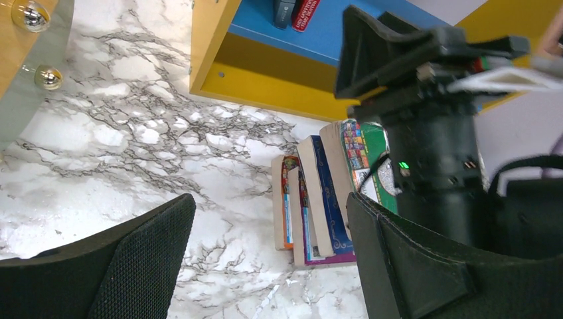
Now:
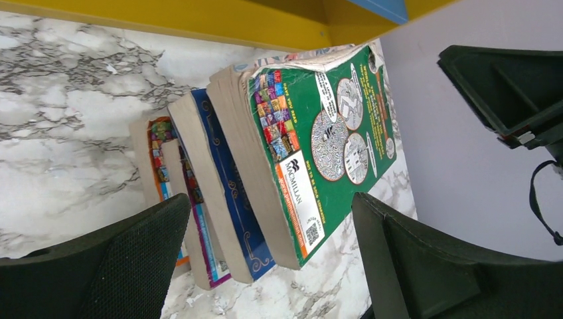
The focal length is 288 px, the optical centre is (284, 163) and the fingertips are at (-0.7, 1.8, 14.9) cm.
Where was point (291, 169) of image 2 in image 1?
[362, 176]
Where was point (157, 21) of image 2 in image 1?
[295, 108]
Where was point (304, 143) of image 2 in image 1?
[372, 165]
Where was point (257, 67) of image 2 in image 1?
[345, 119]
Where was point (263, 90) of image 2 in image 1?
[348, 131]
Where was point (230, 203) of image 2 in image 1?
[325, 201]
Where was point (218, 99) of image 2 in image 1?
[324, 136]
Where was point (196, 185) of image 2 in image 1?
[305, 195]
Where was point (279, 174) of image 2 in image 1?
[354, 176]
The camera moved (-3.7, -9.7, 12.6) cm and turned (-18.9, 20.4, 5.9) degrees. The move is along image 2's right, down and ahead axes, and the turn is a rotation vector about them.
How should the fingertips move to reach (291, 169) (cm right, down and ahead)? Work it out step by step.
Match in image 1: (362, 176)
Lens distortion: small
Corrected for the turn = (362, 176) rotated by (18.9, -20.4, -5.9) degrees = (254, 76)
Disparity in y = 76 − 169 = -93 px
Pixels from centre = 76 − 163 = -87 px
Depth = (focal length × move down − pixels from centre × move ahead) / disparity = (288 × (-9.7) − (-87) × 12.6) / (-93) = (-2793.6 − (-1096.2)) / (-93) = -1697.4 / (-93) = 18.3 cm
Right of the camera = (x − centre x) × depth / focal length = (291 − 284) × 18.3 / 288 = 0.4 cm
Down from the camera = (y − centre y) × depth / focal length = (169 − 163) × 18.3 / 288 = 0.4 cm
From the fingertips = (right, down, depth) − fingertips = (0.4, 0.4, 18.3) − (-0.7, 1.8, 14.9) = (1.1, -1.4, 3.4) cm
Would the fingertips close on that exact spot? no
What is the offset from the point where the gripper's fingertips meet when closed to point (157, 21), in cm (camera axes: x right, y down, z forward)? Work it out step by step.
Match in image 1: (295, 108)
Lens distortion: small, but the shift is too small to rely on once the turn is undone
Depth by eye ≈ 27.6 cm
Right of the camera ≈ -12.3 cm
Down from the camera ≈ -13.7 cm
From the fingertips = (right, down, depth) − fingertips = (-12.3, -13.7, 27.6) − (-0.7, 1.8, 14.9) = (-11.6, -15.5, 12.7) cm
Would the fingertips close on that exact spot? no
